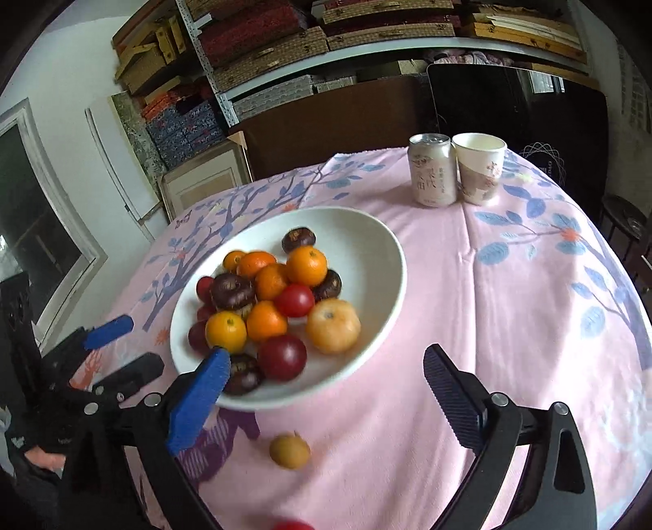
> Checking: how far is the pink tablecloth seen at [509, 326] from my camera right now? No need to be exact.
Its depth is about 16 centimeters.
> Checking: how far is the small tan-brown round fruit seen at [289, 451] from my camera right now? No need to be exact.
Its depth is about 14 centimeters.
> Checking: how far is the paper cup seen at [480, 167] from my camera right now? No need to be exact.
Its depth is about 24 centimeters.
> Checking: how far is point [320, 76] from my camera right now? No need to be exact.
Its depth is about 88 centimeters.
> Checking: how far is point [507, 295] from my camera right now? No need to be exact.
Its depth is about 18 centimeters.
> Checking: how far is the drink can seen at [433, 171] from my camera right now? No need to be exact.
Its depth is about 27 centimeters.
